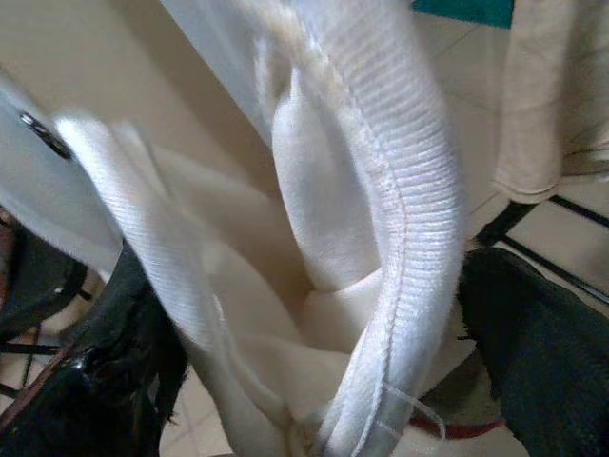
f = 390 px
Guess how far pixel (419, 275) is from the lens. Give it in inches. ~2.3 inches
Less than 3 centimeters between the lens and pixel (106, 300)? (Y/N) N
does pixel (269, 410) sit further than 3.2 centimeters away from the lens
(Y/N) Y
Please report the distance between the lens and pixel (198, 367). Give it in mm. ~64 millimeters
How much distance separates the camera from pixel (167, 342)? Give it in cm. ~6.4 centimeters
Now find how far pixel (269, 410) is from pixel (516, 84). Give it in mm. ~362 millimeters
